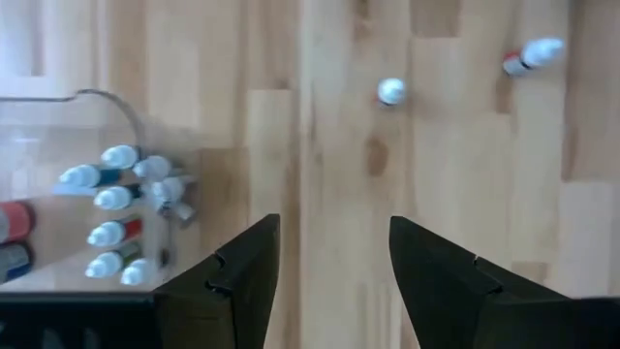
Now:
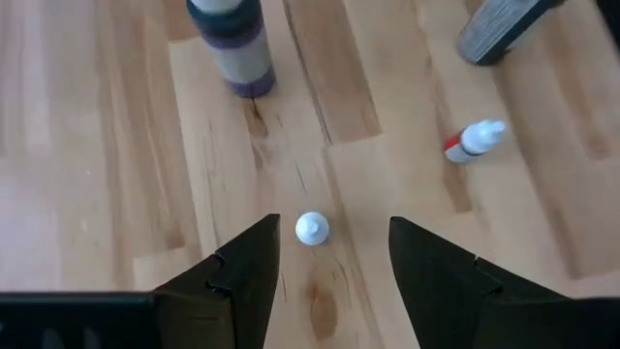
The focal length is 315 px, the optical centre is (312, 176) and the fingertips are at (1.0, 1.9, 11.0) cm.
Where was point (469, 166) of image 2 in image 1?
[518, 79]
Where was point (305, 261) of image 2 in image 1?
[373, 120]
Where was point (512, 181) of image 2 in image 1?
[548, 100]
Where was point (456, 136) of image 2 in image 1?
[519, 48]
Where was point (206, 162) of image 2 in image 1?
[316, 27]
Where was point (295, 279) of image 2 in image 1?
[363, 131]
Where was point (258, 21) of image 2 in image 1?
out of view
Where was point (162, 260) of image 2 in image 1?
[270, 96]
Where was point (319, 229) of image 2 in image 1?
[398, 91]
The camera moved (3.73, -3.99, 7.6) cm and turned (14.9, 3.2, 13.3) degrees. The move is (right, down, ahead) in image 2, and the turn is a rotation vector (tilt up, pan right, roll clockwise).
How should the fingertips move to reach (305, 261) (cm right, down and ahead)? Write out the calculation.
Match in image 1: (373, 120)
Lens distortion: small
Corrected for the turn = (373, 120) rotated by (-14.9, -3.2, -13.3) degrees = (349, 192)
Shift in y = 192 − 261 = -69 px
Pixels from centre = 192 − 176 = 16 px
Depth = (focal length × move down − pixels from centre × move ahead) / shift = (315 × (-3.99) − 16 × 7.6) / (-69) = (-1256.85 − 121.6) / (-69) = -1378.45 / (-69) = 20.0 cm
Right of the camera = (x − centre x) × depth / focal length = (305 − 312) × 20.0 / 315 = -0.4 cm
Down from the camera = (y − centre y) × depth / focal length = (261 − 176) × 20.0 / 315 = 5.4 cm
From the fingertips = (right, down, depth) − fingertips = (-0.4, 5.4, 20.0) − (1.0, 1.9, 11.0) = (-1.4, 3.5, 9.0) cm
Between the fingers? no
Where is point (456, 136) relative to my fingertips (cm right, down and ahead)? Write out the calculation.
Match in image 1: (519, 48)
Lens distortion: small
Corrected for the turn = (519, 48) rotated by (-14.9, -3.2, -13.3) degrees = (458, 101)
Shift in y = 101 − 136 = -35 px
Pixels from centre = 101 − 176 = -75 px
Depth = (focal length × move down − pixels from centre × move ahead) / shift = (315 × (-3.99) − (-75) × 7.6) / (-35) = (-1256.85 − (-570)) / (-35) = -686.85 / (-35) = 19.6 cm
Right of the camera = (x − centre x) × depth / focal length = (456 − 312) × 19.6 / 315 = 9.0 cm
Down from the camera = (y − centre y) × depth / focal length = (136 − 176) × 19.6 / 315 = -2.5 cm
From the fingertips = (right, down, depth) − fingertips = (9.0, -2.5, 19.6) − (1.0, 1.9, 11.0) = (8.0, -4.4, 8.6) cm
Between the fingers? no
